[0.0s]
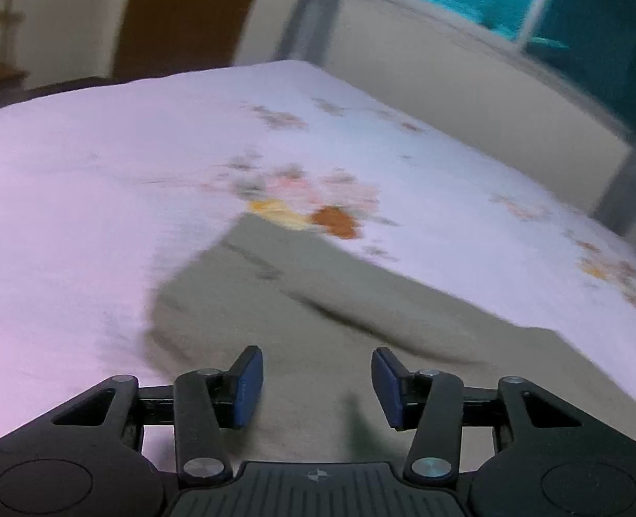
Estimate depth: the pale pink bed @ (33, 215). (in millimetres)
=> 240mm
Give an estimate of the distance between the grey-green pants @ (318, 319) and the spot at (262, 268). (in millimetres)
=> 51mm
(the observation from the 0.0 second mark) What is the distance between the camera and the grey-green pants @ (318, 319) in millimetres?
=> 231mm
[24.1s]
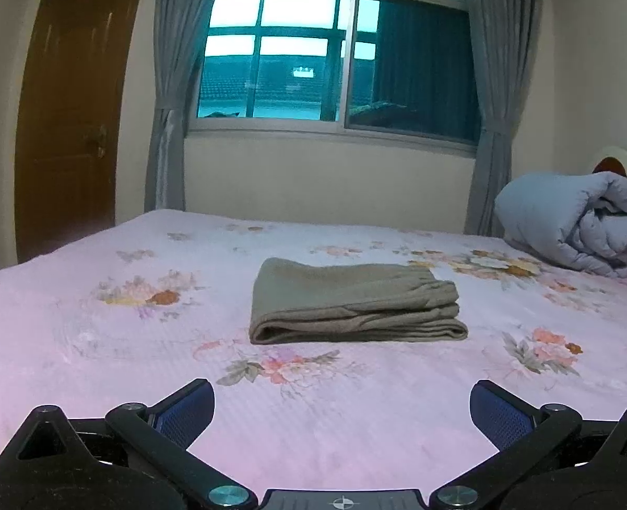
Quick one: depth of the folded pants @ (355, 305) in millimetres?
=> 512mm
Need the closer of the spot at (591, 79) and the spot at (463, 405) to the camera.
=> The spot at (463, 405)
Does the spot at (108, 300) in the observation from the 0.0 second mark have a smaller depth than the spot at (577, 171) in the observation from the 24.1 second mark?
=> Yes
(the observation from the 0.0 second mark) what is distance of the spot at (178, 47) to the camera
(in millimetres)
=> 1779mm
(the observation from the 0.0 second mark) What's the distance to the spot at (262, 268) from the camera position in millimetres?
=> 251mm
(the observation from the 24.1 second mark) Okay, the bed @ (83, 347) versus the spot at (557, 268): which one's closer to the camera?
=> The bed @ (83, 347)
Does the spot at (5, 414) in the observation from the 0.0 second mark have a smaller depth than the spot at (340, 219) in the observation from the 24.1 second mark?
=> Yes
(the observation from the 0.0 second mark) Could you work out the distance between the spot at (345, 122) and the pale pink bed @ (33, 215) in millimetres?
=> 676mm
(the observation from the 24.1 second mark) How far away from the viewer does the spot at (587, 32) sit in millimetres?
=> 1492mm
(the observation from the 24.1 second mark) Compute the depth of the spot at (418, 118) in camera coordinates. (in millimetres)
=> 2066mm
